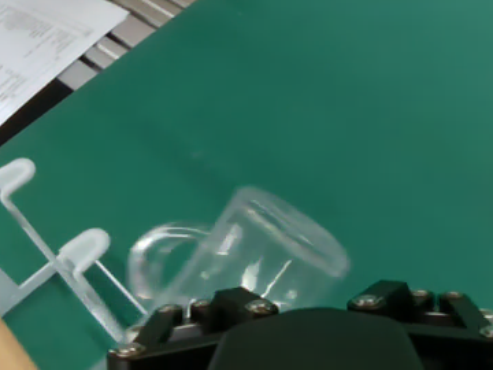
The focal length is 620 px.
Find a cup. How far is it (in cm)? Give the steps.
Location: (266, 251)
Endpoints: (132, 248), (343, 248)
Size in the image = 343 − 132 = 211 px
True size ≈ 17.7 cm
Depth = focal length × true size / size in the image = 620 × 17.7 / 211 = 52.0 cm
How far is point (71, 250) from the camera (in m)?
0.343
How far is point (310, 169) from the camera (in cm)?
56.0
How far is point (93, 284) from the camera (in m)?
0.505
